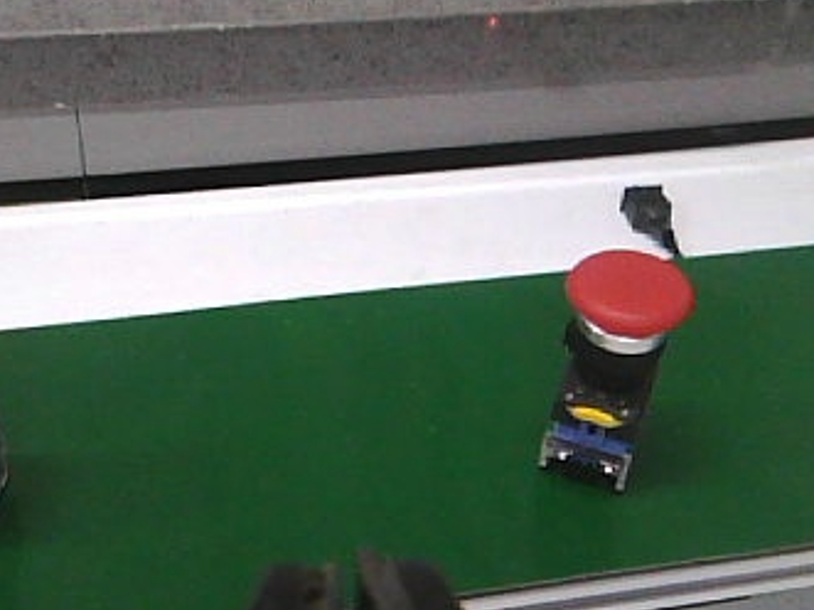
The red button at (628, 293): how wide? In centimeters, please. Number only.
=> 3.7
